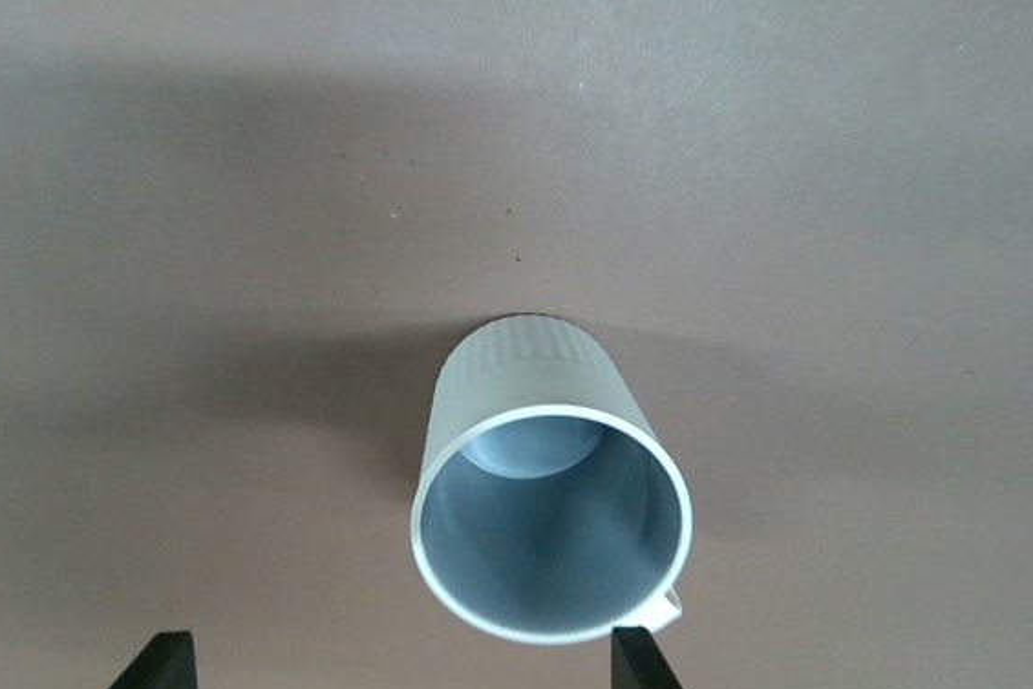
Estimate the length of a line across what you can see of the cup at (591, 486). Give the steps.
True size ≈ 7.3 cm
Edges: (422, 464), (688, 500)
Size in the image = √((688 − 422)² + (500 − 464)²) = 268 px
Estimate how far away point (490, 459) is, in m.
0.301
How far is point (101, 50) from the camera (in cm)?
24.5
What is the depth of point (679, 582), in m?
0.326
